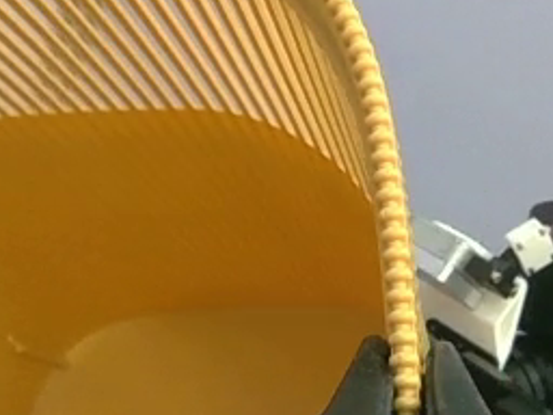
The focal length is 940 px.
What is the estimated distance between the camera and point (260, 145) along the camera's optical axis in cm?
21.2

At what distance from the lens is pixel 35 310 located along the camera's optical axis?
0.863ft

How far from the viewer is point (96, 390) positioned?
0.859 ft

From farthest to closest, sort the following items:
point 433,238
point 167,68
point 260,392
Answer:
point 433,238
point 260,392
point 167,68

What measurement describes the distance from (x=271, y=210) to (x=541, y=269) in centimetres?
30.2

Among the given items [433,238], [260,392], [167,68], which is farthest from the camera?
[433,238]

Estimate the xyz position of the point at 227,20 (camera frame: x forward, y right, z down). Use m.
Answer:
(0.191, -0.009, -0.037)

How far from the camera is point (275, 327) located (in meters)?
0.244

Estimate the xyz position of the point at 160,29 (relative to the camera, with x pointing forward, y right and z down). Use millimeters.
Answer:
(201, -23, -37)

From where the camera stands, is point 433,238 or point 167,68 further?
point 433,238

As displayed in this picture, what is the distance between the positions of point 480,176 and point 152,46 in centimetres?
70.8

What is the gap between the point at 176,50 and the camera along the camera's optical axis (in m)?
0.203

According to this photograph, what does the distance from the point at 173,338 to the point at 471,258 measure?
8.61 inches

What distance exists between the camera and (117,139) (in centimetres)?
22.7

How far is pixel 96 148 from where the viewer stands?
23.0 centimetres

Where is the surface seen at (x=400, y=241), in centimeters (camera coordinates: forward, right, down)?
(12.5, 1.7, 0.5)

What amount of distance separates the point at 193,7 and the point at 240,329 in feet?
0.300

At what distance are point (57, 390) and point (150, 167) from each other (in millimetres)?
78

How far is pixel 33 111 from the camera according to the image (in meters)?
0.226

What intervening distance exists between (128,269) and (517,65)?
2.142ft

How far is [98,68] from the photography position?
0.213 meters

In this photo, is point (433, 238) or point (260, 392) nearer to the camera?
point (260, 392)
